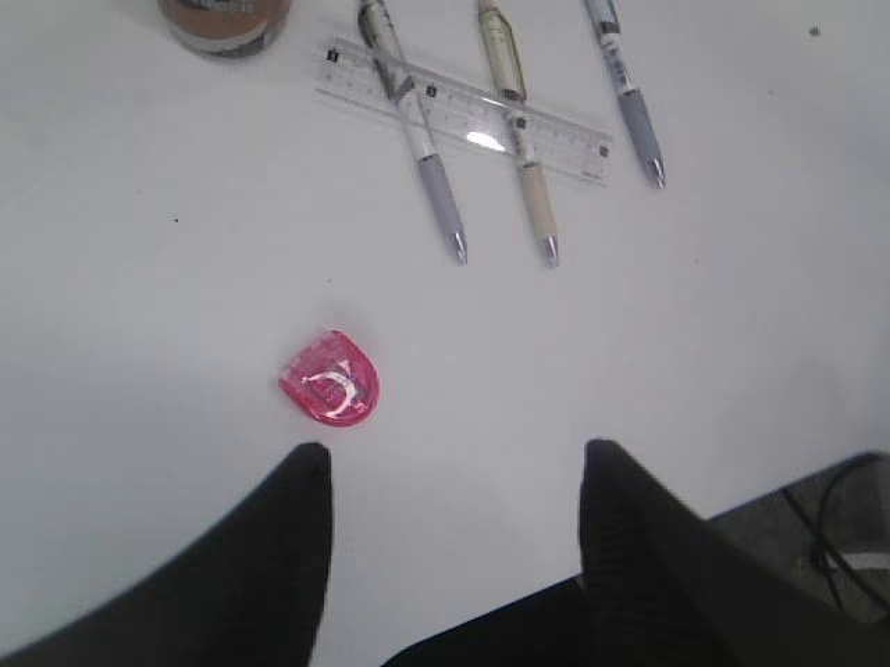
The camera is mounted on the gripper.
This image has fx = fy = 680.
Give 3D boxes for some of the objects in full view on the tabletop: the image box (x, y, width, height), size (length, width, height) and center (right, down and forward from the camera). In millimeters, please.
pink correction tape: [280, 331, 100, 96], [40, 35, 18], [-51, 22, 314] mm

